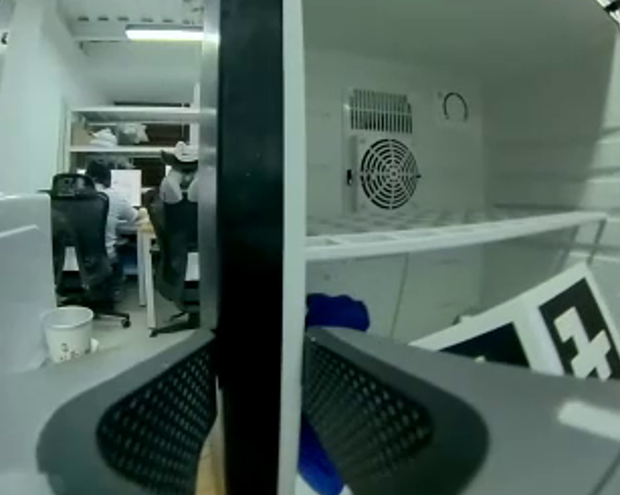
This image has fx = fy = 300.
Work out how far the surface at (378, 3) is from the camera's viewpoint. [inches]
8.1 inches.
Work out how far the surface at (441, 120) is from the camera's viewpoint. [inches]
14.5 inches.
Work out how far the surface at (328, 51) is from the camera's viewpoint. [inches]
11.5 inches.
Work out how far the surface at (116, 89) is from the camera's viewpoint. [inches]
113.4 inches.
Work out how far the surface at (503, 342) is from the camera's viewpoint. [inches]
4.7 inches.
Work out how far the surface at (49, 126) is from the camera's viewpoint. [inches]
76.2 inches.
